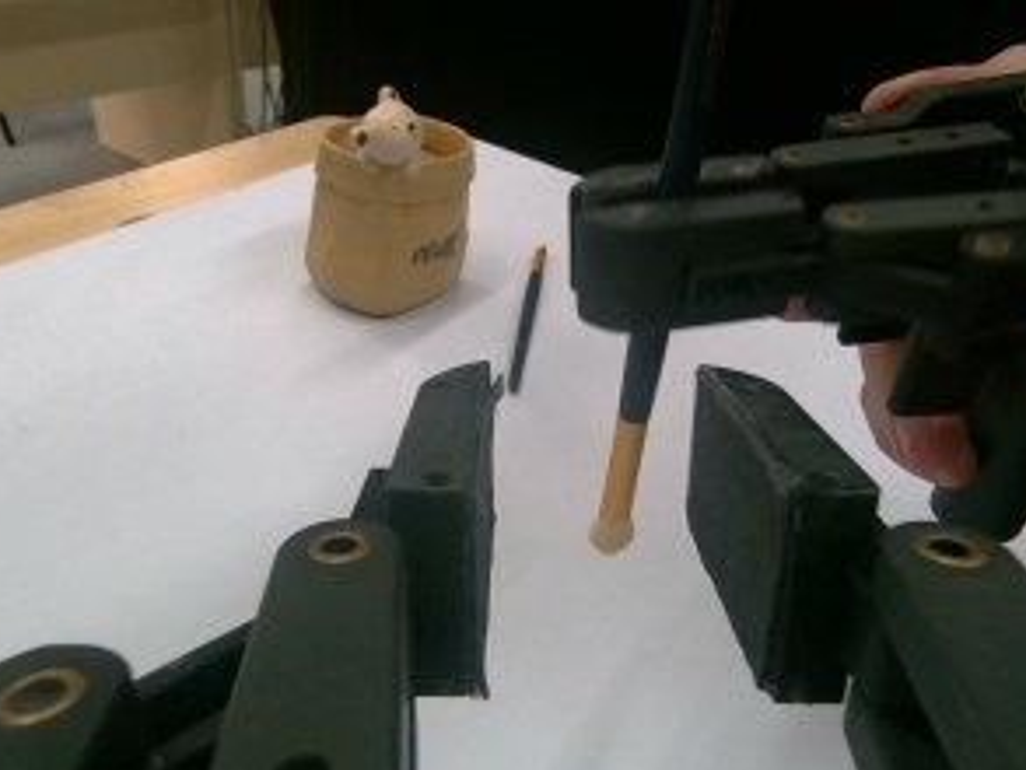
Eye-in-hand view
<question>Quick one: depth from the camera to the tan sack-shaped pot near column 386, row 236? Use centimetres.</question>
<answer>Close to 35.4cm.</answer>
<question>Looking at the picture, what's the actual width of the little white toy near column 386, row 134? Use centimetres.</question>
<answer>It measures about 2.7cm.</answer>
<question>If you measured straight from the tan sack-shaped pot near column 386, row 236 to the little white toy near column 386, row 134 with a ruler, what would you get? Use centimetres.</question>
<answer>Approximately 4.9cm.</answer>
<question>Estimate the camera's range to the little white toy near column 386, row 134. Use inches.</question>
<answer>I'd estimate 12.6in.</answer>
